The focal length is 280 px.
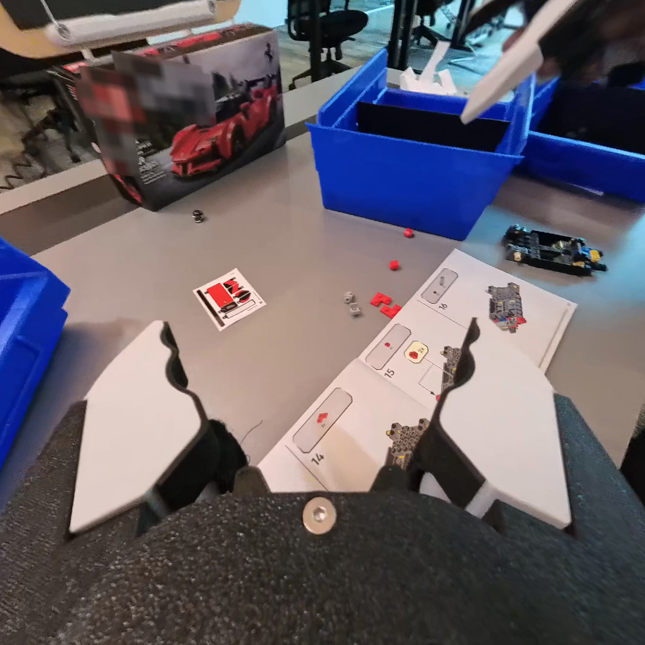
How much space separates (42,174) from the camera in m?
1.803

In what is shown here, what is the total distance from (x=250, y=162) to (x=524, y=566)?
53.3 centimetres

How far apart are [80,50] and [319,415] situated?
0.500m

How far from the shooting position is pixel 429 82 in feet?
1.958

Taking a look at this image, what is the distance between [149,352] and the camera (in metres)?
0.096

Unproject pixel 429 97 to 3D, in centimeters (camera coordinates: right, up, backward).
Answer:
(17.3, 36.4, -45.0)

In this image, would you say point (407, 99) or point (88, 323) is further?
point (407, 99)

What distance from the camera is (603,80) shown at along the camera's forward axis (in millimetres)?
395

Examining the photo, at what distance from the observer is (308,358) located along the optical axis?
24.7cm

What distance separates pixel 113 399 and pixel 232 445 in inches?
5.70

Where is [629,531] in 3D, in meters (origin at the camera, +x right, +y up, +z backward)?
(0.056, -0.038, -0.051)

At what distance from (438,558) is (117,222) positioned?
0.470 metres

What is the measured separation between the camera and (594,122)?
425mm

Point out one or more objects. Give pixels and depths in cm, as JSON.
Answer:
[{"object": "worktop", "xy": [283, 226], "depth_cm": 35.7}, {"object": "open instruction booklet", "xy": [454, 336], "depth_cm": 25.5}]

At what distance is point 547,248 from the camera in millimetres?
312

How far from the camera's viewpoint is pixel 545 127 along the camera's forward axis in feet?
1.515

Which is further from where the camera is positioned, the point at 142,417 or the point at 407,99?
the point at 407,99

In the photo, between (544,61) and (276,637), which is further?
(544,61)
